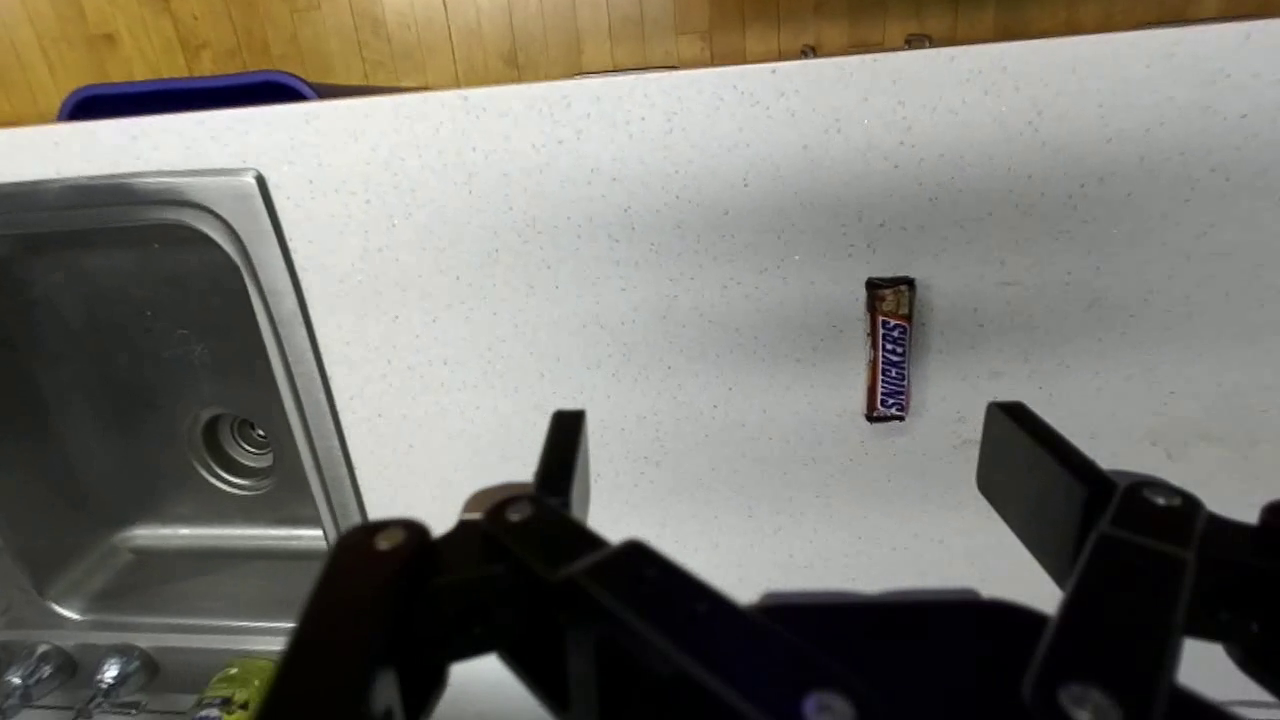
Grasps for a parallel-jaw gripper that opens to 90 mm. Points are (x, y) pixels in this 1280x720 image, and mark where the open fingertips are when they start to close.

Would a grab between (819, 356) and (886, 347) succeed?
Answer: No

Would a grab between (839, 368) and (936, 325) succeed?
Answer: Yes

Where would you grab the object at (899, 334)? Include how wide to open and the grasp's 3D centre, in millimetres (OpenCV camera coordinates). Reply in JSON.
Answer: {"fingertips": [[852, 349], [920, 346]], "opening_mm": 49, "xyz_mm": [178, -3, 542]}

